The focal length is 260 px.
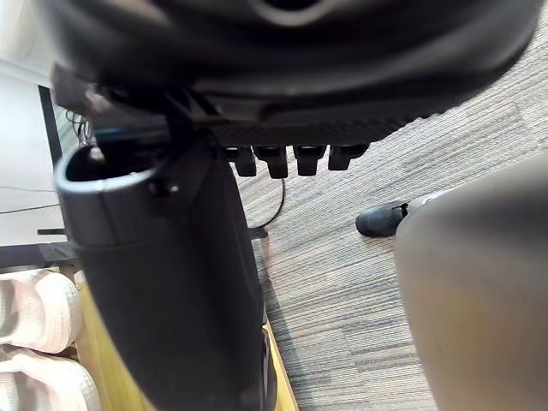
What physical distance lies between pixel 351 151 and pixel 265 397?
9.3 centimetres

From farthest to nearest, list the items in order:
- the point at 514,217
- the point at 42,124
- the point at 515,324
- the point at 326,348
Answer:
the point at 42,124, the point at 326,348, the point at 515,324, the point at 514,217

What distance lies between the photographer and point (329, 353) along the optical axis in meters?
0.599

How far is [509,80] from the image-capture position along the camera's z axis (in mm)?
453

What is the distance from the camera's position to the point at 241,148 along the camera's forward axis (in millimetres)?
83

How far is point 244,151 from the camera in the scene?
9.1 cm

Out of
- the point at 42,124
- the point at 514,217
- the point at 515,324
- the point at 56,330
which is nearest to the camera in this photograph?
the point at 514,217

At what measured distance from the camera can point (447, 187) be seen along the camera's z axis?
493mm

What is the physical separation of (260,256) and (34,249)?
48.3cm

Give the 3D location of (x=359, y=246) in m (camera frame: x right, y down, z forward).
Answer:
(0.177, 0.081, 0.571)

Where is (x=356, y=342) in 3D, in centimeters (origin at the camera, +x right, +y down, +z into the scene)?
(17.0, 29.6, 57.0)

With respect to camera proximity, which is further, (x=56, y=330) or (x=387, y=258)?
(x=387, y=258)

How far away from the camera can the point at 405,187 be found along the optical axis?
0.528m

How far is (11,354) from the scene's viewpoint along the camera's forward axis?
28.5 centimetres

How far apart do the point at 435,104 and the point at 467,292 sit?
0.115 metres

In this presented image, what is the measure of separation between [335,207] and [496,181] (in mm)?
453

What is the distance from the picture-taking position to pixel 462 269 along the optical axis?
132 millimetres

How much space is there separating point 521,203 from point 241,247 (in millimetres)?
144

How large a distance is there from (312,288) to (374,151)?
347 millimetres

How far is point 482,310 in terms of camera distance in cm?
14.8

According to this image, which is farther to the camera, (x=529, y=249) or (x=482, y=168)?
(x=482, y=168)

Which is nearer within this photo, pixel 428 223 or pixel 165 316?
pixel 165 316

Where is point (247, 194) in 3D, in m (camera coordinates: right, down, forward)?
(-0.089, -0.041, 0.718)
